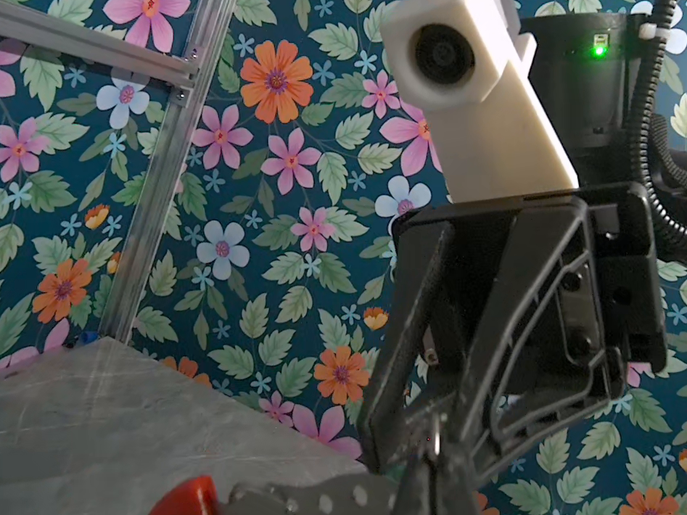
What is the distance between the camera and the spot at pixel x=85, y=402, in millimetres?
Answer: 703 millimetres
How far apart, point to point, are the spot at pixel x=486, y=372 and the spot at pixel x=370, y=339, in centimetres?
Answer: 66.8 centimetres
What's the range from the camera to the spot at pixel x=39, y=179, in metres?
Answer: 0.665 metres
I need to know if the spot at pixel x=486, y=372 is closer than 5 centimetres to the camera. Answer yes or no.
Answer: no
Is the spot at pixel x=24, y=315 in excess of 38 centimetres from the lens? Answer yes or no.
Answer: yes
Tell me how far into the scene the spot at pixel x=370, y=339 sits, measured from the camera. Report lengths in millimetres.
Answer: 784 millimetres
